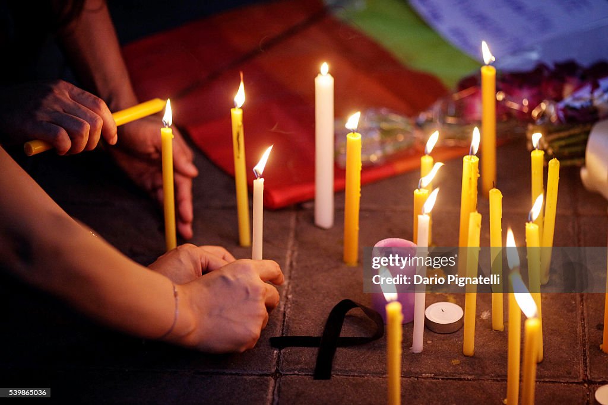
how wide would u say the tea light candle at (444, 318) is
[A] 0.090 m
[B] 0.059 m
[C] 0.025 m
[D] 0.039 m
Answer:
[D] 0.039 m
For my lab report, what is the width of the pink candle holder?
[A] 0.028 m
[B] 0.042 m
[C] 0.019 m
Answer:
[B] 0.042 m
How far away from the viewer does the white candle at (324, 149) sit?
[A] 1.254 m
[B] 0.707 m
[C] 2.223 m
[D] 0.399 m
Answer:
[A] 1.254 m
